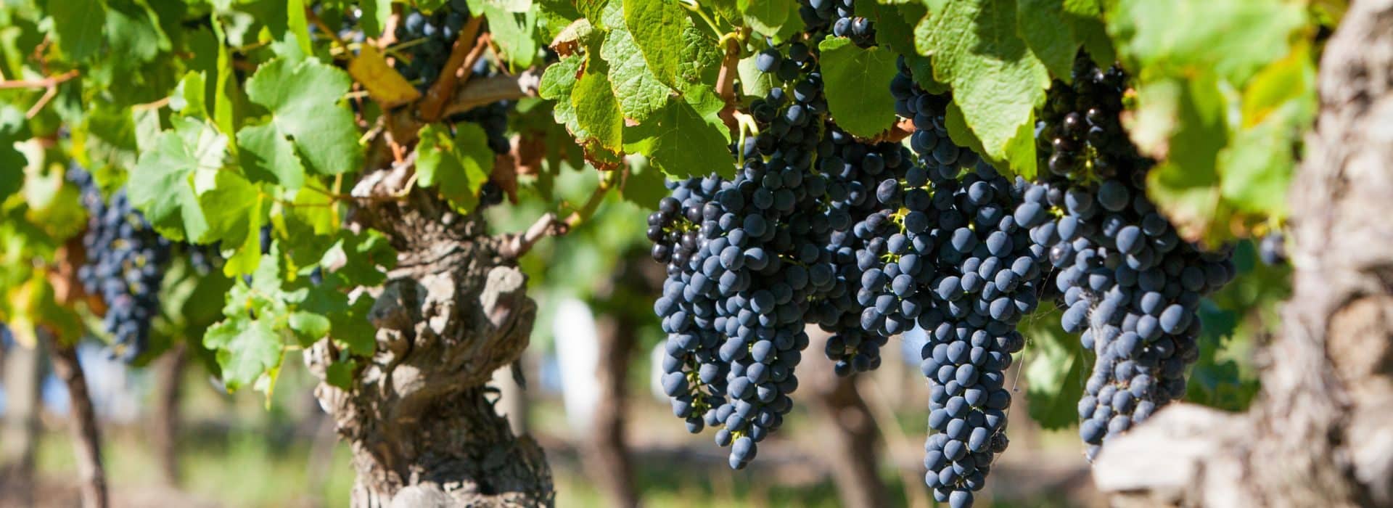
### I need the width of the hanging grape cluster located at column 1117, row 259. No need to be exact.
~8 centimetres

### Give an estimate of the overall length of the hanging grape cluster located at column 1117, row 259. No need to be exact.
~17 centimetres

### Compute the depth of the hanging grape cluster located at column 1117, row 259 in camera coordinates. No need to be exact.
~80 centimetres

